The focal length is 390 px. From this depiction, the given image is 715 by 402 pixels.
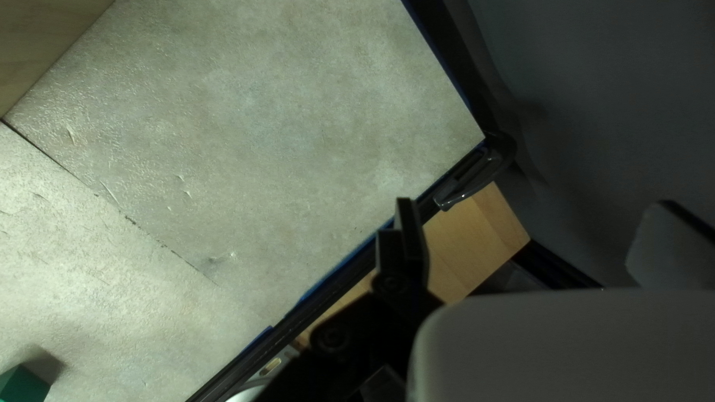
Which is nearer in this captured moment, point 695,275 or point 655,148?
point 695,275

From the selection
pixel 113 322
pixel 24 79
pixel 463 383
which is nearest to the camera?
pixel 463 383

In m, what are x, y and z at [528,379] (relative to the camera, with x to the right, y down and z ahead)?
(0.028, 0.029, 0.064)

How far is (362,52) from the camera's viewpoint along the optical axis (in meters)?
0.355

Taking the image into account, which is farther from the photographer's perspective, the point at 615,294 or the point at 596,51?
the point at 596,51

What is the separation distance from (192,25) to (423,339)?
12.58 inches

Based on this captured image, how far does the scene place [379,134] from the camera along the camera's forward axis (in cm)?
38.7

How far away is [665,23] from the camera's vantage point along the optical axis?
0.261 metres

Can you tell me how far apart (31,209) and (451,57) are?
1.274 feet

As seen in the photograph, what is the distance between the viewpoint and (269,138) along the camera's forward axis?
35.9 cm

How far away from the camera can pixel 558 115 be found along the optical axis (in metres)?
0.415

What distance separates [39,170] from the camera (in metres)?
0.316

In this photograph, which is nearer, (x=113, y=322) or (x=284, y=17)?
(x=284, y=17)

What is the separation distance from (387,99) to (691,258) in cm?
28.9

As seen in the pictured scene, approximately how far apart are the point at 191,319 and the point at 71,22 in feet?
0.902

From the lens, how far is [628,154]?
37.0cm

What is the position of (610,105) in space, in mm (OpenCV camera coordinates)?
(222, -85, 347)

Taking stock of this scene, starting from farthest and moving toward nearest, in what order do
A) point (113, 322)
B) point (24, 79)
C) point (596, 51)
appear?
1. point (113, 322)
2. point (596, 51)
3. point (24, 79)

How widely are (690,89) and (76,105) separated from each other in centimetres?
45.0

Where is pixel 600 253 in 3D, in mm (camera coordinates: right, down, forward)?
(332, 69, 541)

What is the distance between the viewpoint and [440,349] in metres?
0.071

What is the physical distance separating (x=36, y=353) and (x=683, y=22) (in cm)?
57.5

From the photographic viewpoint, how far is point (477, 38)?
1.429 ft
